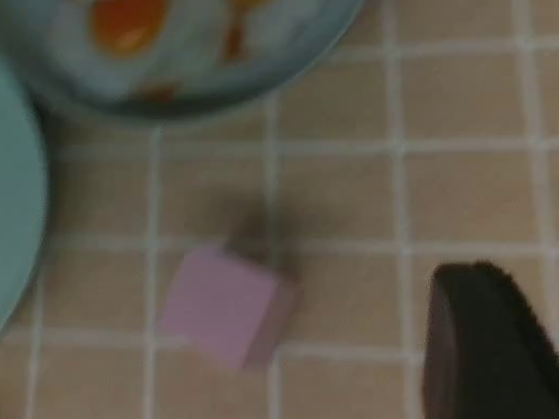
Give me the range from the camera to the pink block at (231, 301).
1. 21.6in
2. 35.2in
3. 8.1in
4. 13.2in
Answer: 4
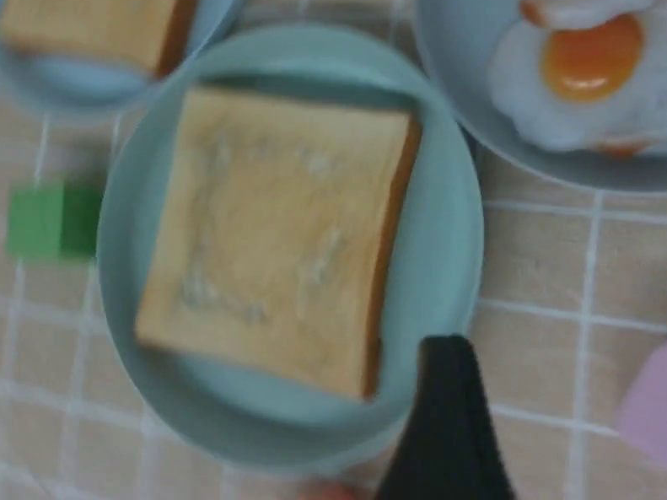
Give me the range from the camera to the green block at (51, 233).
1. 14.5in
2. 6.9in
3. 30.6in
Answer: 1
